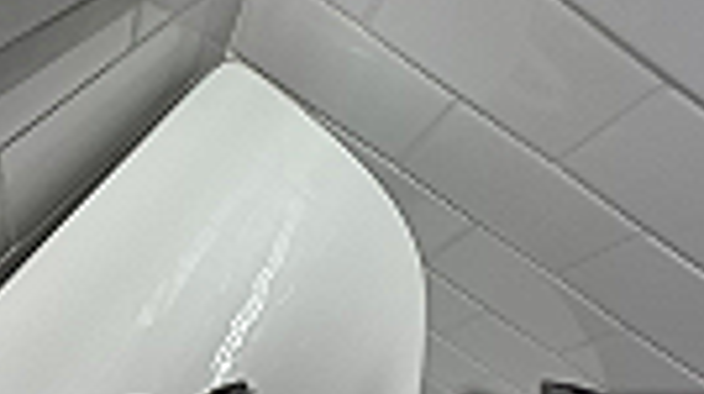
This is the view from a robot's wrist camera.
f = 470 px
Question: How much distance separates the camera from the surface at <28, 365>?
Answer: The camera depth at the surface at <28, 365> is 17.7 centimeters.

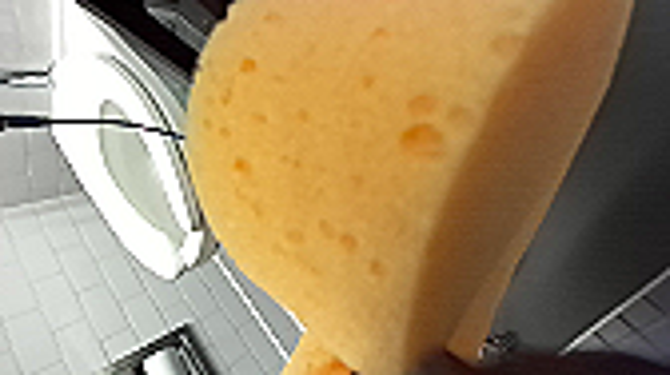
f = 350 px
Question: How much distance separates the camera from the surface at <213, 277>?
Answer: The camera depth at the surface at <213, 277> is 118.9 centimeters.

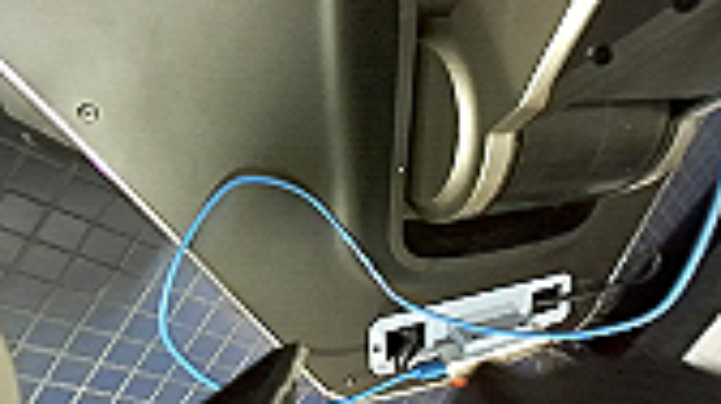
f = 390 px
Question: How much distance separates the camera from the surface at <422, 272>?
Answer: The camera depth at the surface at <422, 272> is 31.9 centimeters.

